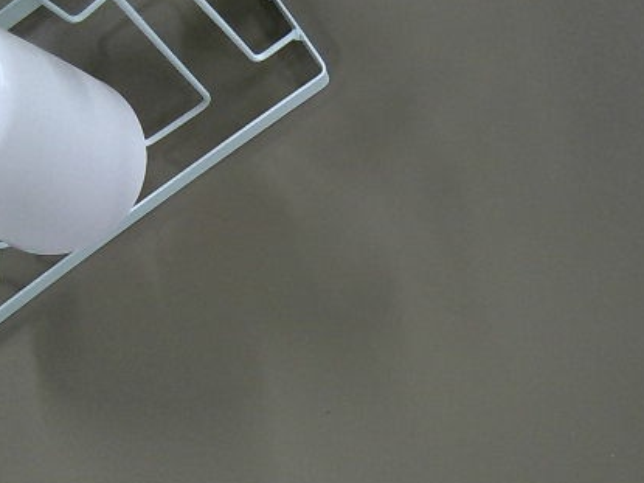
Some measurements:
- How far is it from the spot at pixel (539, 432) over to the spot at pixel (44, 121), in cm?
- About 25.5 cm, straight-line.
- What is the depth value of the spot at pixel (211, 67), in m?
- 0.389 m from the camera.
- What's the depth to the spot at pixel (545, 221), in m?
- Estimated at 0.355 m.
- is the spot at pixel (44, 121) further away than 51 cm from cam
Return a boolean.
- false
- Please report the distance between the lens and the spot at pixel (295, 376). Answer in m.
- Somewhere near 0.361 m.
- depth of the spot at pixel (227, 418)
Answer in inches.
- That's 14.3 in.
